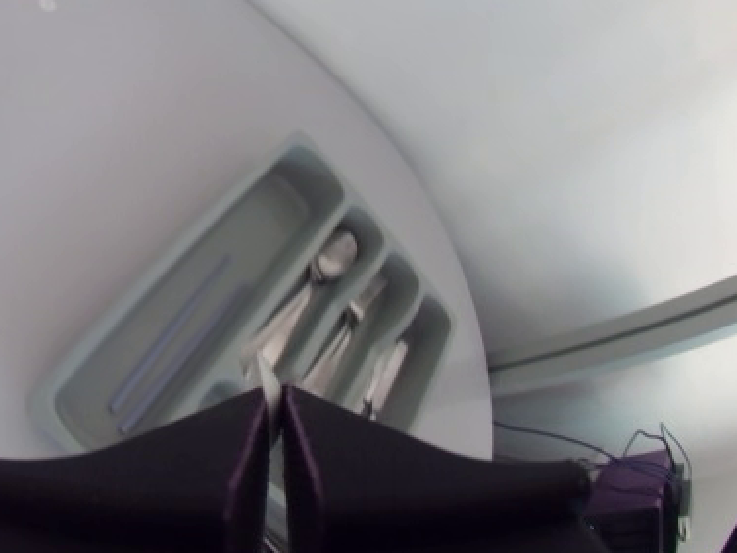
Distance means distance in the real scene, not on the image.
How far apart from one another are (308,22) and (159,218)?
1.305ft

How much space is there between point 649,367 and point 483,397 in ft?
1.720

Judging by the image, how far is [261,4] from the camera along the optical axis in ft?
1.821

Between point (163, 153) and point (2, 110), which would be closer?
point (2, 110)

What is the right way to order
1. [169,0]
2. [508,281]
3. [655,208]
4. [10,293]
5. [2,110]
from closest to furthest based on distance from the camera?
[10,293]
[2,110]
[169,0]
[655,208]
[508,281]

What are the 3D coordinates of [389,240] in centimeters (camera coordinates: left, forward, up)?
(-2.2, 47.6, 3.8)

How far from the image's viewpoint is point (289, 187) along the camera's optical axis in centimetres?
46.5

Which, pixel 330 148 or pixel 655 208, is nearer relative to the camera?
pixel 330 148

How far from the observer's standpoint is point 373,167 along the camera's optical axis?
0.600m

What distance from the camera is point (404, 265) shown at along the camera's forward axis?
487mm

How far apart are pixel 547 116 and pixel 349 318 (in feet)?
1.356

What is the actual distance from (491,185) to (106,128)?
56.9 centimetres

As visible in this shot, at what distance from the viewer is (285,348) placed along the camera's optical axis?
40.2cm

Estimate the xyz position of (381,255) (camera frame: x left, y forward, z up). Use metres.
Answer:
(-0.013, 0.460, 0.021)

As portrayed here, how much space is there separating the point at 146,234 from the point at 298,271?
0.135m

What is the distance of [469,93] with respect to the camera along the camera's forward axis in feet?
1.957

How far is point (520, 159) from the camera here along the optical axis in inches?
25.69

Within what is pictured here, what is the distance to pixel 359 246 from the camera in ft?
1.577

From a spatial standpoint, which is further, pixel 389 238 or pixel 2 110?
pixel 389 238

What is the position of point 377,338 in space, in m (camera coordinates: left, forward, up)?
(-0.010, 0.460, -0.064)

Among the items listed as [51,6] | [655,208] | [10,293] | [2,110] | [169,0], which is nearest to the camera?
[10,293]

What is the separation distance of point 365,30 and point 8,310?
0.555 meters

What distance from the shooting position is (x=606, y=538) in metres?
0.741
